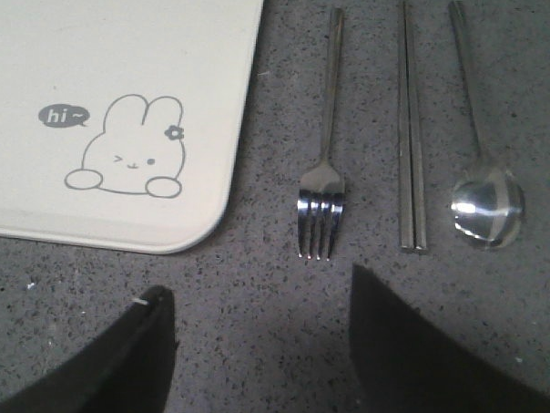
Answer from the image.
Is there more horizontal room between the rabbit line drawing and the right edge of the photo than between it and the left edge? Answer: yes
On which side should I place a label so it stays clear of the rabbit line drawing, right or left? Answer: right
